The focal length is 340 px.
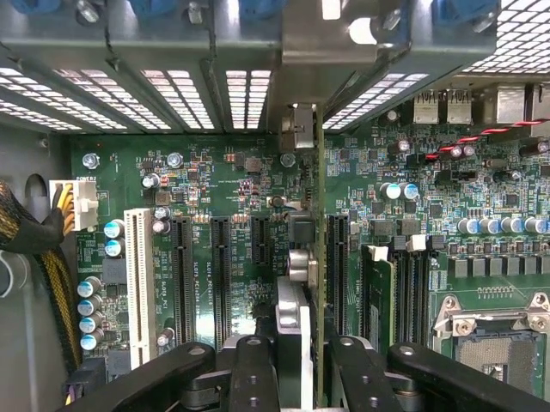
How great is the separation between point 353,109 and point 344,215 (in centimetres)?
6.2

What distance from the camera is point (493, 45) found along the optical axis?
0.242 feet

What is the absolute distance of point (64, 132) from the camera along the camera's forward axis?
162 millimetres

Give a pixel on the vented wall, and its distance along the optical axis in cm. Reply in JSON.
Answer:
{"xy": [173, 93], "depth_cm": 10.2}

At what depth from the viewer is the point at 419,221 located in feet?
0.614

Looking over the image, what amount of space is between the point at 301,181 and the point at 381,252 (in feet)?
0.176

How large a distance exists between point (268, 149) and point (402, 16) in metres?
0.112

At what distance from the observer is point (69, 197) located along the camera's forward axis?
14.6 cm

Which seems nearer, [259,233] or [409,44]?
[409,44]

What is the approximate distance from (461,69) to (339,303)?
0.128 m

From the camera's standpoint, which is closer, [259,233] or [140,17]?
[140,17]

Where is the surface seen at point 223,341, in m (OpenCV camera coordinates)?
(-0.027, 0.070, 0.180)

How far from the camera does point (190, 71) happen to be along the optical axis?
82 mm

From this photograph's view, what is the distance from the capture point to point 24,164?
14.4 centimetres

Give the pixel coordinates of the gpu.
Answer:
[303,257]

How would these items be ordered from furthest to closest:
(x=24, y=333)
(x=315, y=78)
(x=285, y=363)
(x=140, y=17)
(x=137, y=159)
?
1. (x=137, y=159)
2. (x=24, y=333)
3. (x=285, y=363)
4. (x=315, y=78)
5. (x=140, y=17)

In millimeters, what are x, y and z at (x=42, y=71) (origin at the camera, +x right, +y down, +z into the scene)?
(-55, -33, 79)

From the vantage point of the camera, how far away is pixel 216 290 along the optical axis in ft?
0.586

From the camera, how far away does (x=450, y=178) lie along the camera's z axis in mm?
176
